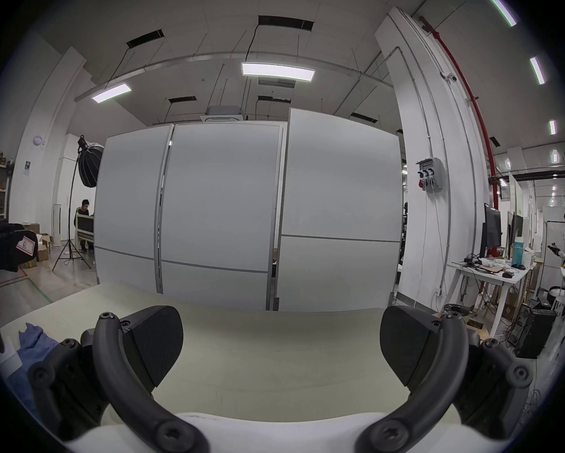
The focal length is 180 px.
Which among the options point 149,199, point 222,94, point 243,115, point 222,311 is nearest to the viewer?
point 222,311

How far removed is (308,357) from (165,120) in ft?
30.74

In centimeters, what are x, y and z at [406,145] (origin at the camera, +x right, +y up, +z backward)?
(180.2, 117.0, -200.1)

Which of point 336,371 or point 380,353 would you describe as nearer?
point 336,371

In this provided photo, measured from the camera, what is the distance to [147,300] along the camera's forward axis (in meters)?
0.80

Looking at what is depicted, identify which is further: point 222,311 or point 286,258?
point 286,258

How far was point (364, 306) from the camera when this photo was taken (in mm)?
1438

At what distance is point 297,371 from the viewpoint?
0.50m

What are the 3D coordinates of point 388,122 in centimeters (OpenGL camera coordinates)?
(435.5, 423.3, -560.4)

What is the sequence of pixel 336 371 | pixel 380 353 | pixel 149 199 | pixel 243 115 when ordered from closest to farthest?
pixel 336 371 < pixel 380 353 < pixel 149 199 < pixel 243 115

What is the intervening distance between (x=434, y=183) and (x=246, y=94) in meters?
6.33

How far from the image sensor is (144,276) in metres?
1.24

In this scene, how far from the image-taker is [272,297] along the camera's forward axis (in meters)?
1.37

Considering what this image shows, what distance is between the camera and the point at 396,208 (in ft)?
4.76

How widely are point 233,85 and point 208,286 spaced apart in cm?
632.3

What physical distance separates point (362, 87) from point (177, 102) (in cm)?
678.4

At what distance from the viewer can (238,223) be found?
1.32 metres

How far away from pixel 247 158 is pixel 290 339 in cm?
125.2

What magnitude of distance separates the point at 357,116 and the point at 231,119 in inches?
206.34

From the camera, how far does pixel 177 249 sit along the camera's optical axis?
4.218ft

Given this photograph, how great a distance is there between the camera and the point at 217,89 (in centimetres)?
479.2

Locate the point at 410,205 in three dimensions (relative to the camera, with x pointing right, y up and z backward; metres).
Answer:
(1.702, 0.280, -1.969)

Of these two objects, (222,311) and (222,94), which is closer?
(222,311)
